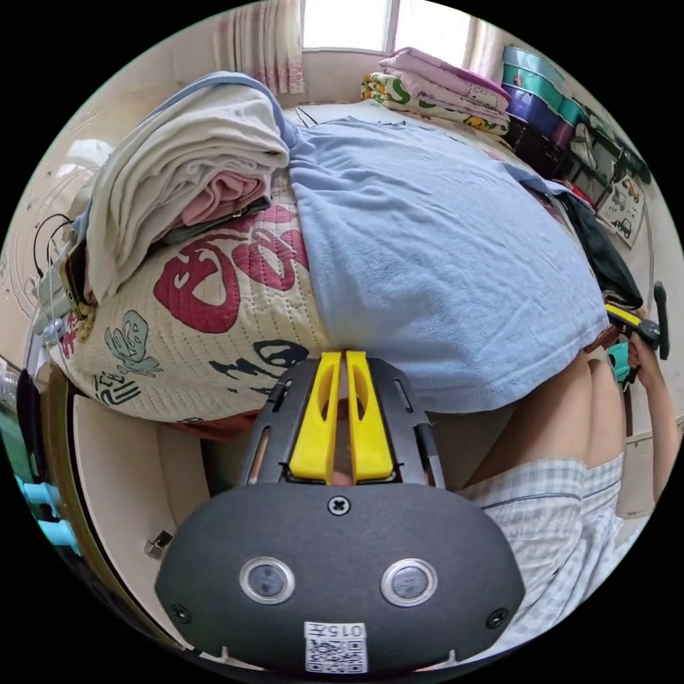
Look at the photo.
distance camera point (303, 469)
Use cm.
I'd estimate 6.0 cm.

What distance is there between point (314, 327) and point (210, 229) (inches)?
They're about 7.3 in apart.

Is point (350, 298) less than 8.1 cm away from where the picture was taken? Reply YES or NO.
NO

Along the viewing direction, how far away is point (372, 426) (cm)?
The camera is 7.6 cm from point (372, 426).

